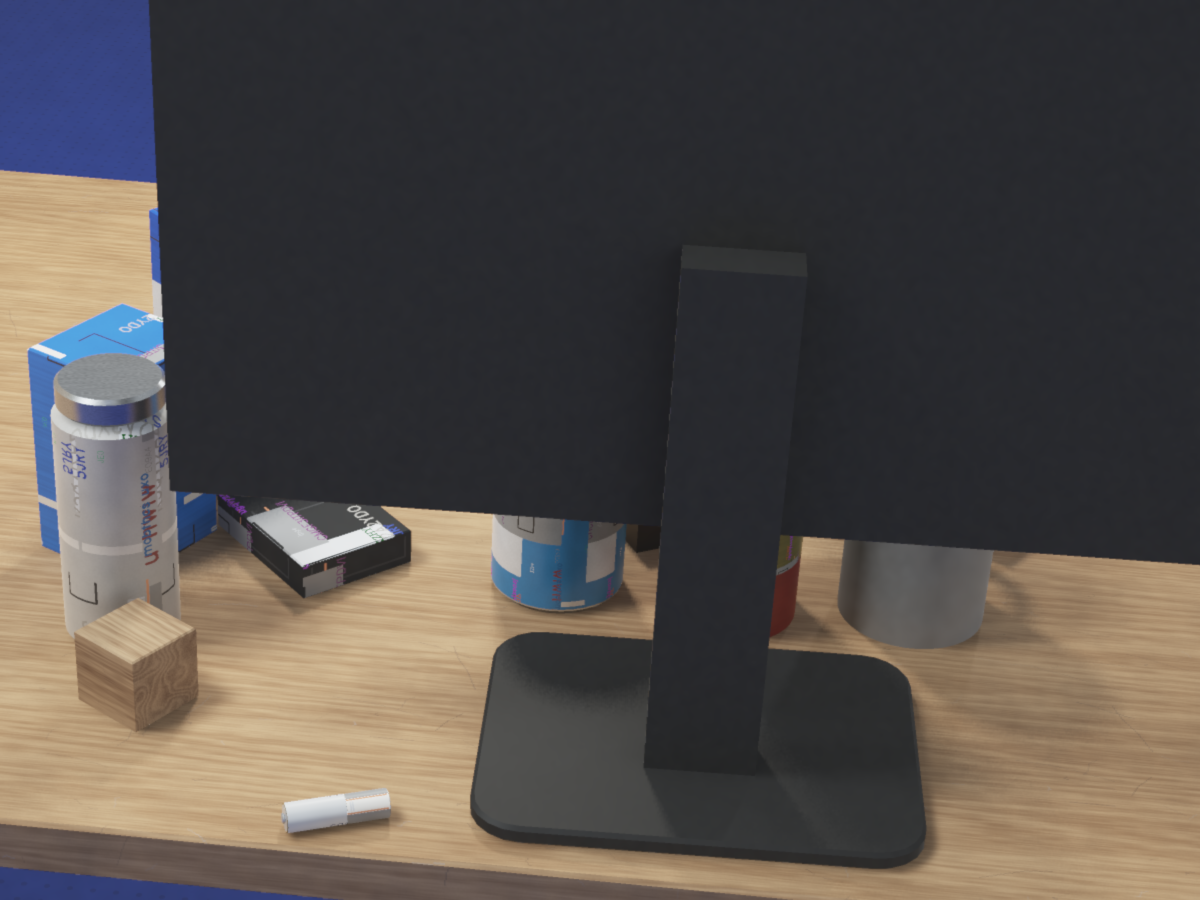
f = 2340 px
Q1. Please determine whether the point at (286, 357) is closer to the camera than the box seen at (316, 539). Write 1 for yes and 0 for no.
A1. 1

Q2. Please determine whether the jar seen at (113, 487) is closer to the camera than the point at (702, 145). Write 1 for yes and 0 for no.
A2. 0

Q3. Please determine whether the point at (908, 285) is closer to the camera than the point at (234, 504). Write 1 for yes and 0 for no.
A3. 1

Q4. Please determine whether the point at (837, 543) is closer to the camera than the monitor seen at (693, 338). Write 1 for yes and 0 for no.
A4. 0

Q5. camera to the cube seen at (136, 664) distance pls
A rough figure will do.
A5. 1.15 metres

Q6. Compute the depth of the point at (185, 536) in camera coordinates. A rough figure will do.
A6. 1.32 metres

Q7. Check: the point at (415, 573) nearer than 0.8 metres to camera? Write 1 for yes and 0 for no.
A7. 0

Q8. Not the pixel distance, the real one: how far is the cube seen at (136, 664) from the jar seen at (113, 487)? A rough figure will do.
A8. 0.09 metres

